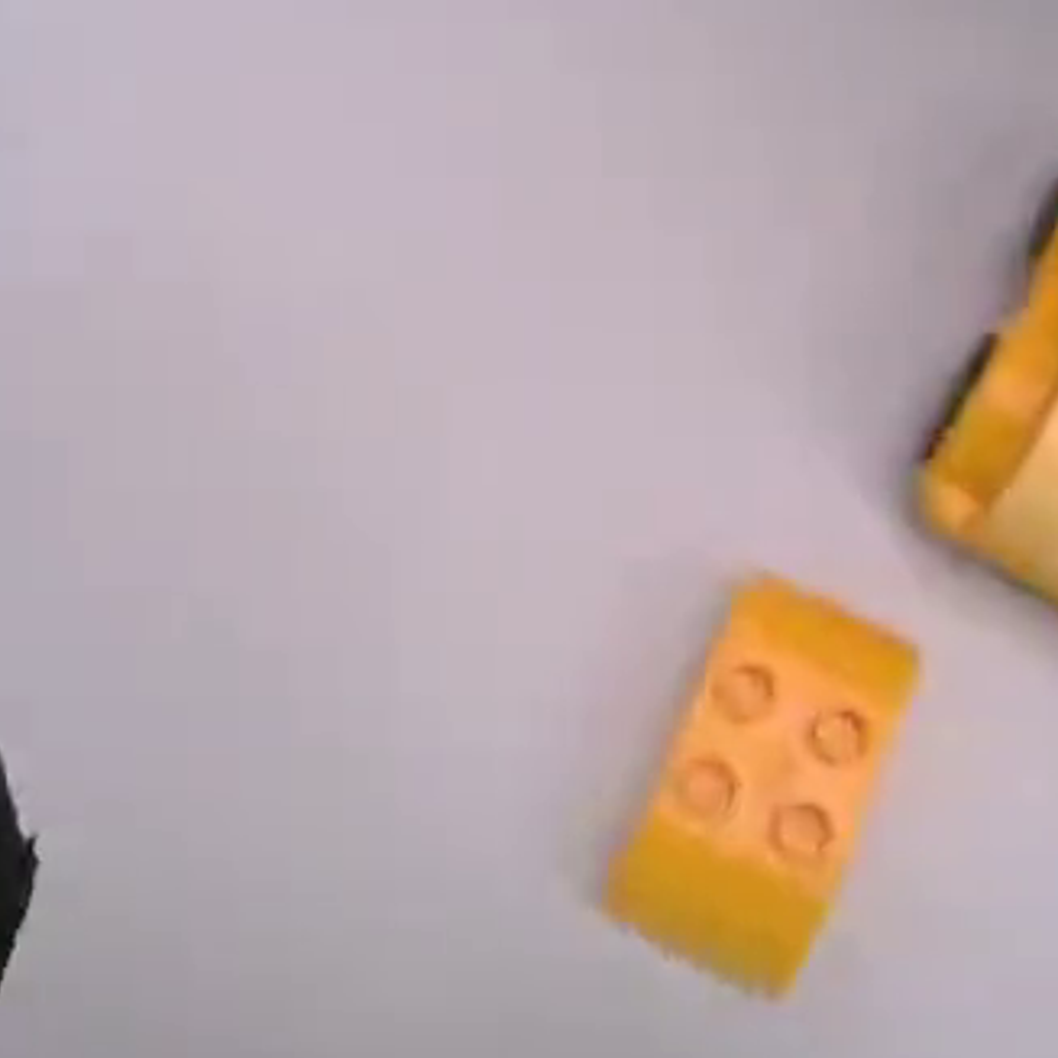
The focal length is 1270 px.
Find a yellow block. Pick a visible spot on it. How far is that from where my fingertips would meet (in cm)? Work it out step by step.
Where the fingertips would meet: at (636, 804), depth: about 9.5 cm
Yellow block: at (726, 875), depth: about 19.4 cm
Ahead = object depth - fingertip depth = 19.4 - 9.5 = 9.9 cm
Right of the fingertips: about 1.4 cm
Down from the fingertips: about 4.7 cm
Distance = sqrt(ahead^2 + right^2 + down^2) = sqrt(9.9^2 + 1.4^2 + 4.7^2) = 11.0 cm
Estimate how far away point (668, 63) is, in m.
0.278
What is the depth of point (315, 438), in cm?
24.3
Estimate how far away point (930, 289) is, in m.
0.257
